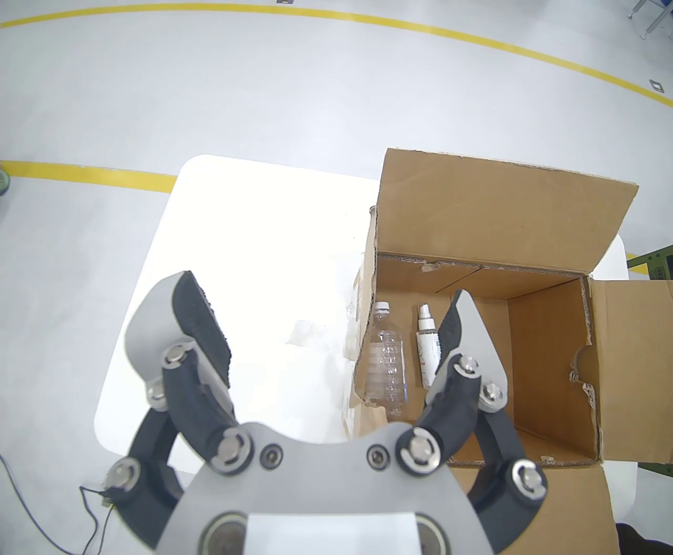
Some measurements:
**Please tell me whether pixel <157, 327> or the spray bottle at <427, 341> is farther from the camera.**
spray bottle at <427, 341>

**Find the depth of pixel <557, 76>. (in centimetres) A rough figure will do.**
147

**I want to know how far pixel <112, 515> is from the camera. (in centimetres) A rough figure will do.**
83

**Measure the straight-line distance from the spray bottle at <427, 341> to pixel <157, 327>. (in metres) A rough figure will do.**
0.41

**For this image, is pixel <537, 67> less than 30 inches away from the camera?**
no

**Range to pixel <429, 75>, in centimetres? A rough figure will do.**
142

